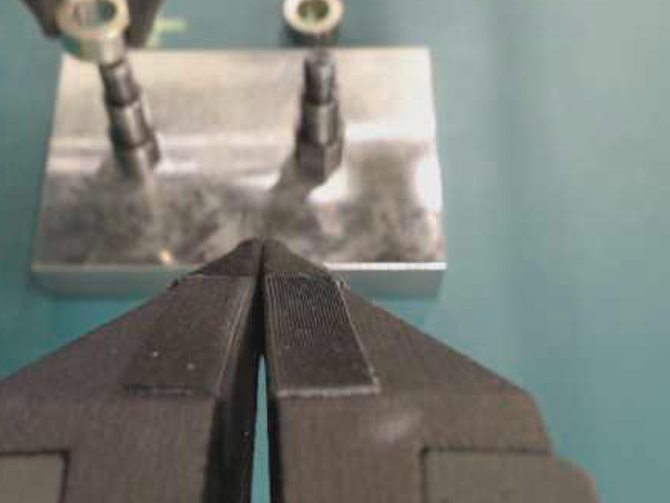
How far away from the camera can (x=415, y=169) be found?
37.7cm

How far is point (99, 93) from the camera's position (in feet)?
1.287

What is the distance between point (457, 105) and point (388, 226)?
0.083 m

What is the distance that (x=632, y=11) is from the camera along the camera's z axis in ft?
1.460

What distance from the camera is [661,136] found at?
1.356 ft

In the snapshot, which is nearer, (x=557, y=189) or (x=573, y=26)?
(x=557, y=189)

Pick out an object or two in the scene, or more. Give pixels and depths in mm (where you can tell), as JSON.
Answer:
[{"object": "steel plate", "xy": [226, 206], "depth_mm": 369}, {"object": "washer", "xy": [94, 17]}]

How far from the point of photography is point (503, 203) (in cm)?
39.7

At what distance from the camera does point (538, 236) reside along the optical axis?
390 mm

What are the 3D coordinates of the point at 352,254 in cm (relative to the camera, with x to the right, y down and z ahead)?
(0.6, 0.1, 36.0)

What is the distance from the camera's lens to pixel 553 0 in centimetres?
44.8

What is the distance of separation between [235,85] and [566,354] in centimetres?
16.6

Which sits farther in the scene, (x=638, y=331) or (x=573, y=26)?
(x=573, y=26)

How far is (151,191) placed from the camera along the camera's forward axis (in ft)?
1.217

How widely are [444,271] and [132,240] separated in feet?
0.394

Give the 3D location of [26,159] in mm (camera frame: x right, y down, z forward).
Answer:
(-130, -39, 406)

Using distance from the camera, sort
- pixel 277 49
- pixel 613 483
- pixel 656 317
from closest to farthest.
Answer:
pixel 613 483
pixel 656 317
pixel 277 49

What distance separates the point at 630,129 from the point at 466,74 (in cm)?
7.3
